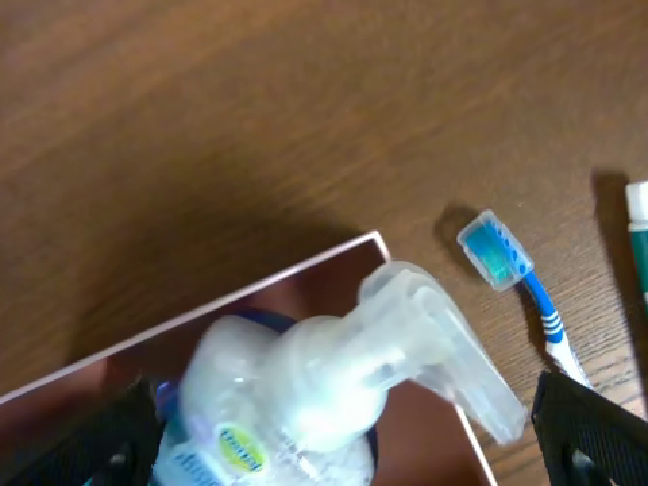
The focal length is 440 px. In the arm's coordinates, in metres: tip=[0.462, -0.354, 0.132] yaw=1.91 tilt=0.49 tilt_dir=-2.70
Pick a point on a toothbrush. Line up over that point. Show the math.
Toothbrush: at (500, 257)
Where the gripper would land: (354, 359)
Offset right in the picture ≈ 0.067 m
Offset up in the picture ≈ 0.031 m
Picture right, in the arm's axes = (cos(yaw), sin(yaw)) = (cos(1.91), sin(1.91)) = (-0.333, 0.943)
Picture up, in the arm's axes = (-sin(yaw), cos(yaw)) = (-0.943, -0.333)
Move = offset right * picture right + offset up * picture up = 0.067 * (-0.333, 0.943) + 0.031 * (-0.943, -0.333) = (-0.052, 0.053) m
Target = tip + move = (0.462, -0.354) + (-0.052, 0.053) = (0.410, -0.301) m
Length of the move = sqrt((-0.052)^2 + 0.053^2) = 0.074 m
Already lined up (within 0.02 m)? 0.074 >= 0.02, so no
